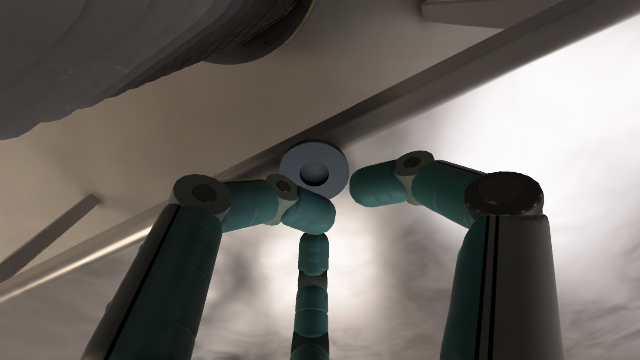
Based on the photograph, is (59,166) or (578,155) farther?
(59,166)

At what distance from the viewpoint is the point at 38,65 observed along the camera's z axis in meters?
0.13

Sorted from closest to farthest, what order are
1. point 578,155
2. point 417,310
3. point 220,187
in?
point 220,187, point 578,155, point 417,310

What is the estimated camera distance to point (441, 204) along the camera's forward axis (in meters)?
0.08

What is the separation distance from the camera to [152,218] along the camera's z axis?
0.23 meters

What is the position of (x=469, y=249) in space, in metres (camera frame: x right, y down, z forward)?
(0.037, 0.017, 0.062)

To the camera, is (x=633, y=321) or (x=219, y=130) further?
(x=219, y=130)

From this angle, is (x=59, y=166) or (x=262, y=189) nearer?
(x=262, y=189)

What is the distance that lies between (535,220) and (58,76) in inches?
8.68

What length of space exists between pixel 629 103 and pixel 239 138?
3.599 ft

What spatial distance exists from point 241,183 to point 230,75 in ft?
3.29

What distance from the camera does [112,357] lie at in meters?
0.04

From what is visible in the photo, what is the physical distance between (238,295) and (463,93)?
0.29m

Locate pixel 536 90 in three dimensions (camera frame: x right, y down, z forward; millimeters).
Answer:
(135, -56, 158)

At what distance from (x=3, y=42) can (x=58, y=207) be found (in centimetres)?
178.6

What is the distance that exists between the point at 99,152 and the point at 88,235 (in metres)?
0.62

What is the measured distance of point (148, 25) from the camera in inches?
6.14

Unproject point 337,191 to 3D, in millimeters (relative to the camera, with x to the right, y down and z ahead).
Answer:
(14, 9, 196)

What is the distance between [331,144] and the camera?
177 mm

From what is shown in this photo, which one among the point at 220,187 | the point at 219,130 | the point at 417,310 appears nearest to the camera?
the point at 220,187

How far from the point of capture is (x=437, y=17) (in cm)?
73.8

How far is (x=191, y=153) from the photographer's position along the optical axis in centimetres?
114.7

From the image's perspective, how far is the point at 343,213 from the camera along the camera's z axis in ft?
0.71
